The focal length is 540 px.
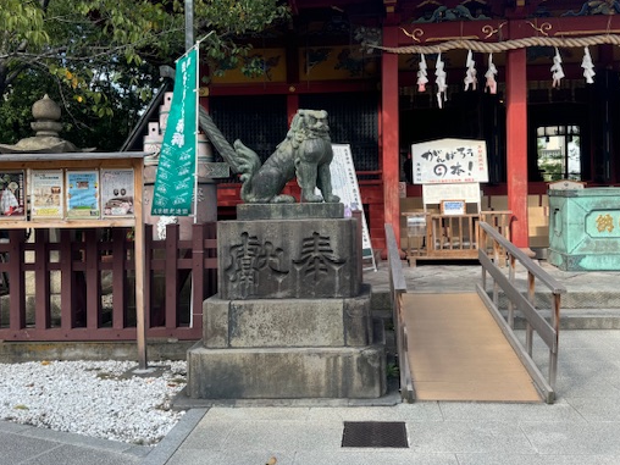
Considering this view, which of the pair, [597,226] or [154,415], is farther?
[597,226]

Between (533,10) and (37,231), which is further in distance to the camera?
(533,10)

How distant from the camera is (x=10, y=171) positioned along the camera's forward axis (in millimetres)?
5440

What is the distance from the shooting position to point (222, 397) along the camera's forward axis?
435 cm

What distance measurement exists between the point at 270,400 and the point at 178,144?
295cm

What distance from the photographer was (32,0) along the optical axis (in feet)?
20.4

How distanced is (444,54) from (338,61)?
2115 mm

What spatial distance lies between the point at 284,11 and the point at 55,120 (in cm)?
380

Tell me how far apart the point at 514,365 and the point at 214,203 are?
4.34 metres

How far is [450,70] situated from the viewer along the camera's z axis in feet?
35.2

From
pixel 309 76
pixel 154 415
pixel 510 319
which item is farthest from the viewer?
pixel 309 76

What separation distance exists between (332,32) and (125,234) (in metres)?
5.82

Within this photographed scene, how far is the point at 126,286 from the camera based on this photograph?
6.23 metres

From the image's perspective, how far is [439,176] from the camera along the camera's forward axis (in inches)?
347

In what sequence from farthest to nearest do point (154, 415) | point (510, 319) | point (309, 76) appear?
point (309, 76) > point (510, 319) > point (154, 415)

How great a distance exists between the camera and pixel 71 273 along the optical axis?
5784mm

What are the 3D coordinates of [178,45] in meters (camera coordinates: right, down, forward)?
(-2.09, -2.99, 8.60)

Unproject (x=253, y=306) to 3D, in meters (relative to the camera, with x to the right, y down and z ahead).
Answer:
(-0.46, 0.60, 4.44)

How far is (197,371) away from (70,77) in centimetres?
433

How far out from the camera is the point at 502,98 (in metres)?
10.9

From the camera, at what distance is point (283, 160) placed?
15.4ft

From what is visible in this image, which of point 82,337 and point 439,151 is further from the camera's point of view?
point 439,151

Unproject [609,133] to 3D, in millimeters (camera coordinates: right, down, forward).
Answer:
(6164, -2031, 10642)
